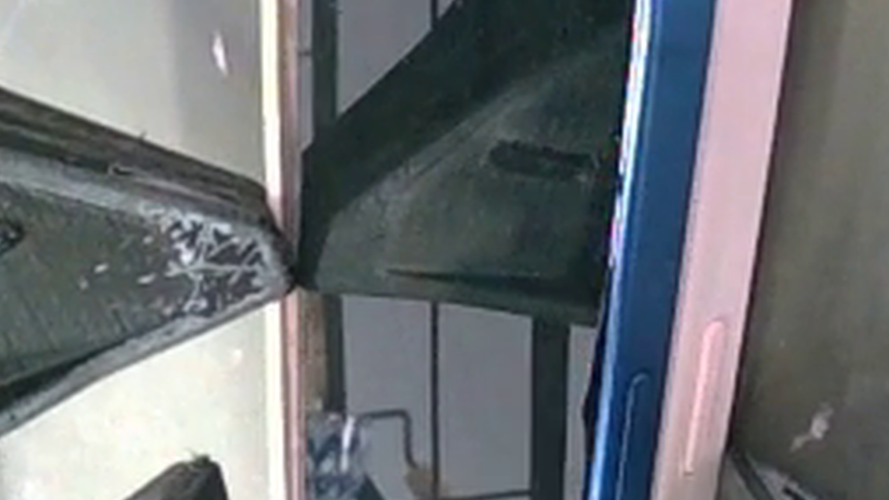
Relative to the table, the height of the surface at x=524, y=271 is 0.015 metres.
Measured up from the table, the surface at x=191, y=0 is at 0.000 metres.
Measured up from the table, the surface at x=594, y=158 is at 0.016 metres.
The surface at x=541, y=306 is 0.015 metres above the table.
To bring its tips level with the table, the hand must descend 0.023 metres.
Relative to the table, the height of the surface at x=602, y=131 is 0.016 metres.
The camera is 0.108 metres above the table.
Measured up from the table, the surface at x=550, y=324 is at 0.016 metres.
